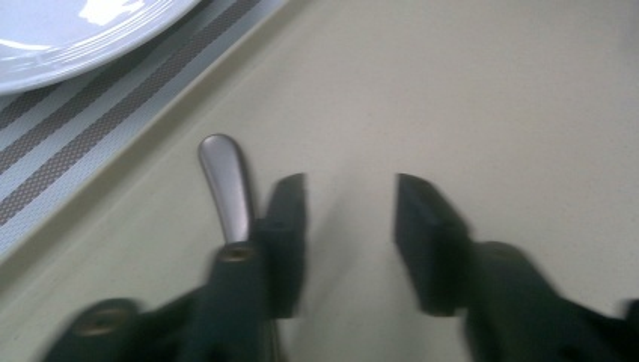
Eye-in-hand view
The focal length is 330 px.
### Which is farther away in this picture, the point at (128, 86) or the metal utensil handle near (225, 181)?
The point at (128, 86).

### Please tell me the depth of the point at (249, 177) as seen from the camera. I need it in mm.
Approx. 143 mm.

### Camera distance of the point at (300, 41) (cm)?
Approx. 17.3 cm.

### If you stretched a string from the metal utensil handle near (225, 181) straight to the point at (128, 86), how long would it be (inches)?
Approx. 3.1 in.

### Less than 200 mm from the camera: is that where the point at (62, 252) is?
Yes.

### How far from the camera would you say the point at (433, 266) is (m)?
Approx. 0.071 m.

